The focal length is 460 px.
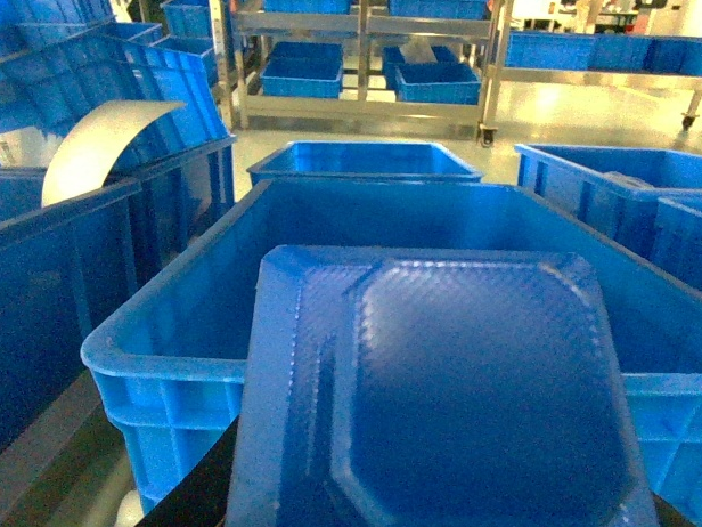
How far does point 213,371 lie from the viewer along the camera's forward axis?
0.576 ft

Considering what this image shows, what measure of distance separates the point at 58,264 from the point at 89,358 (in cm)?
28.8

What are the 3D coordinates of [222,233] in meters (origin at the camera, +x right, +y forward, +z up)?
(-0.099, 0.361, 0.023)

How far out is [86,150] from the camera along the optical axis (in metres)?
0.518

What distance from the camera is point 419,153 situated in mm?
1007

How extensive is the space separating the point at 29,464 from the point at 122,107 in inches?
15.68

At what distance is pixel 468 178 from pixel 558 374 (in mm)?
565

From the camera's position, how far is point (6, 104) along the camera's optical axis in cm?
58.3

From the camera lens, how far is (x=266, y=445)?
0.067m

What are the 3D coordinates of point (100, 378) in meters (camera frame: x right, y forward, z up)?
(-0.101, 0.186, -0.046)

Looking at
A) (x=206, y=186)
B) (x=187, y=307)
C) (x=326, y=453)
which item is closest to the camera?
(x=326, y=453)

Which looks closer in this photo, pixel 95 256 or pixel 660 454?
pixel 660 454

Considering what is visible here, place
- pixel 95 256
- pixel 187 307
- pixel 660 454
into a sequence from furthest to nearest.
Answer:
pixel 95 256 → pixel 187 307 → pixel 660 454

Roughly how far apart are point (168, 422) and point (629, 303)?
1.001 feet

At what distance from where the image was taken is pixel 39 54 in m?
0.562

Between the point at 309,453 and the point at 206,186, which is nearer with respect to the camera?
the point at 309,453

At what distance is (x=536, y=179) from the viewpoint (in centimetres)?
88.7

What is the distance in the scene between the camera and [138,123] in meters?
0.525

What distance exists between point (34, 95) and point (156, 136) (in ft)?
0.464

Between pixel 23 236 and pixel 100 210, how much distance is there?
0.125 metres

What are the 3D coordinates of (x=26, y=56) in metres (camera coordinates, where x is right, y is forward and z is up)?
(-0.383, 0.560, 0.245)

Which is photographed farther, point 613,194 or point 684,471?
point 613,194

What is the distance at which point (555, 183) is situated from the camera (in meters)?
0.798
